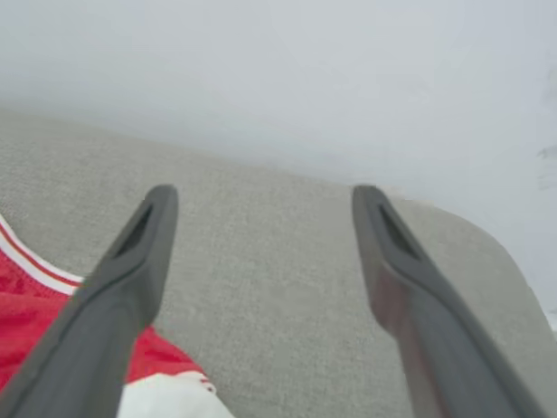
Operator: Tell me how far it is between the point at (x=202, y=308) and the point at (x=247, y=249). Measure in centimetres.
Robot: 6.6 cm
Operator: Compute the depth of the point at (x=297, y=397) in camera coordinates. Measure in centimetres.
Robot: 26.1 cm
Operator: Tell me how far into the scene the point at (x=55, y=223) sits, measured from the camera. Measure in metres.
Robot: 0.321 m
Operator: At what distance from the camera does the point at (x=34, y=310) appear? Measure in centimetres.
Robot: 23.5 cm
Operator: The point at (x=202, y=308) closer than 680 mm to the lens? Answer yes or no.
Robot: Yes
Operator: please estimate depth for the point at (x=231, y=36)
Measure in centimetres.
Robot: 52.8 cm
